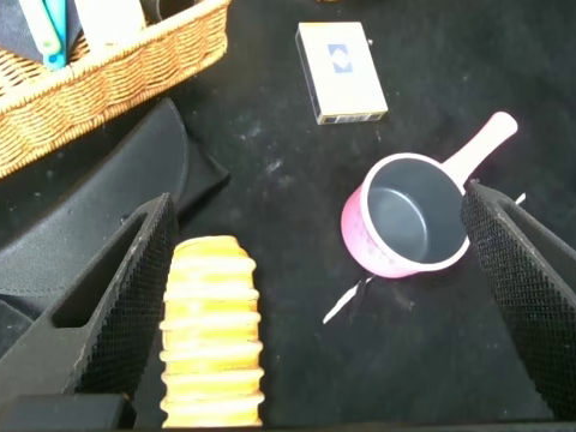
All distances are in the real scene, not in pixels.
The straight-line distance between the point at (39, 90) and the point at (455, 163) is 28.7 centimeters.
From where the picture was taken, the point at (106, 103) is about 28.5 centimeters away.
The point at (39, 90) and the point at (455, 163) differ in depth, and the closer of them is the point at (39, 90).
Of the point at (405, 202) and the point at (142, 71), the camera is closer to the point at (142, 71).
